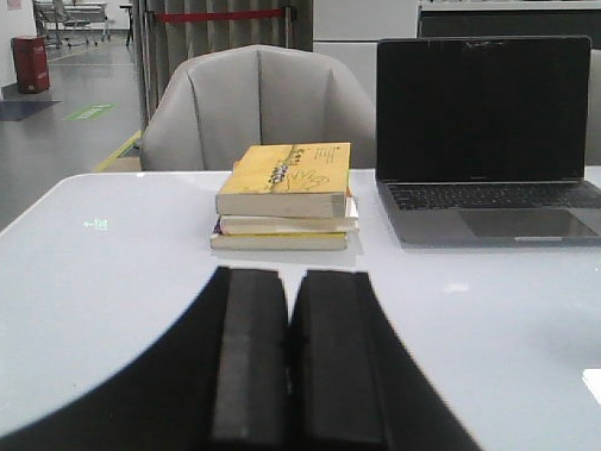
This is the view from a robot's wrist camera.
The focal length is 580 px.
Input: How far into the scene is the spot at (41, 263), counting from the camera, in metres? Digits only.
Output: 0.633
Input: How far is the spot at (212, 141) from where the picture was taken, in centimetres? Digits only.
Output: 116.5
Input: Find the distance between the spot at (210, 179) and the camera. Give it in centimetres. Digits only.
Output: 89.7
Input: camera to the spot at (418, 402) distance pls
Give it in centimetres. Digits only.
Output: 8.1
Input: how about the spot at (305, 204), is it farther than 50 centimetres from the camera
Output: Yes
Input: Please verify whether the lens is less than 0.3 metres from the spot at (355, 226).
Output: No
